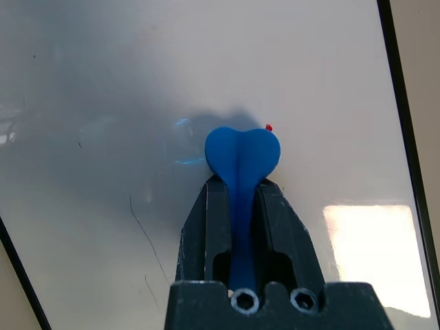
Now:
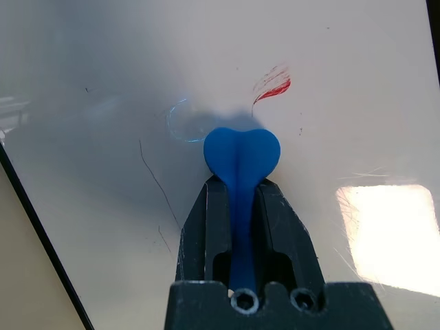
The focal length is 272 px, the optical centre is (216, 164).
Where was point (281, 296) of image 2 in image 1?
on the gripper
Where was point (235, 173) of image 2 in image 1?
moved
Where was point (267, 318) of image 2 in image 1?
on the gripper
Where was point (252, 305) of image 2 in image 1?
on the gripper
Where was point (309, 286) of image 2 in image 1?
on the gripper
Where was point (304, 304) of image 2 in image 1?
on the gripper
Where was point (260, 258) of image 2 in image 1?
on the gripper
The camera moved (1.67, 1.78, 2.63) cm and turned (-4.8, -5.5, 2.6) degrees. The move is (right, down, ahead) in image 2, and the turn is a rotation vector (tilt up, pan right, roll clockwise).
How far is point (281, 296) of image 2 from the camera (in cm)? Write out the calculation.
Match in image 1: it moves with the camera, so can't triangulate
Depth by eye ≈ 6.2 cm
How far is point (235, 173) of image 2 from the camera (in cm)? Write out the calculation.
Match in image 1: it moved, so can't triangulate
Depth by eye ≈ 10.6 cm
